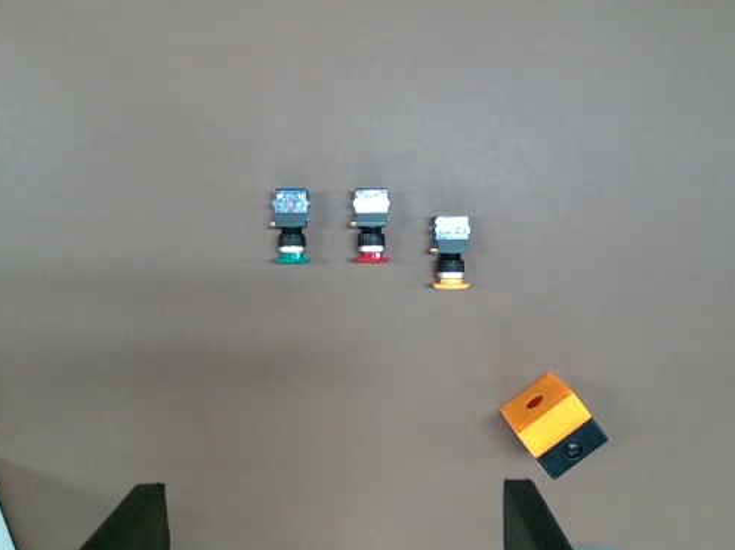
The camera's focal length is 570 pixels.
The photo places the point at [360, 504] at a depth of 26 inches.
The distance between the lens and the point at [194, 6] is 23 inches.
The z-distance from the camera to the point at [641, 99] is 24 inches.
The camera is separated from the point at [261, 14] by 23 inches.
Along the camera's viewing axis, the point at [195, 104] is 24 inches out.
In camera coordinates, the point at [660, 175] has a depth of 24 inches.
The depth of the point at [612, 311] is 25 inches.
